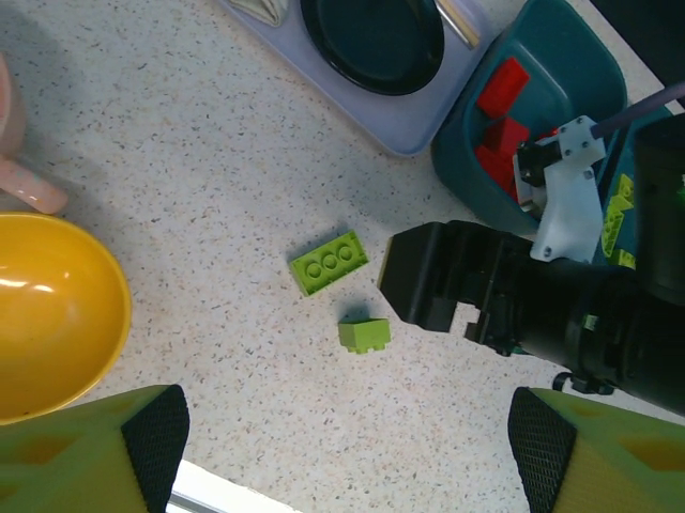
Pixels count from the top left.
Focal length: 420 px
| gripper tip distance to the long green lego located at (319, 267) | 9.8 in. |
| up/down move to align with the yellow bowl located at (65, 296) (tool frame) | 2.8 in down. |
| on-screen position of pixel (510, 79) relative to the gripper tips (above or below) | Above. |
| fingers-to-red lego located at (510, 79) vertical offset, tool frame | 1.6 in up. |
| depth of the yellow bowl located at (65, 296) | 10.5 in. |
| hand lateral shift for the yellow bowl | 7.2 in left. |
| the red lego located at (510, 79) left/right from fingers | 6.7 in right. |
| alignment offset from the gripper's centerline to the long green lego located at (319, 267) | 1.0 in left and 3.6 in down. |
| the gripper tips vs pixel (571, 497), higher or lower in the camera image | Higher. |
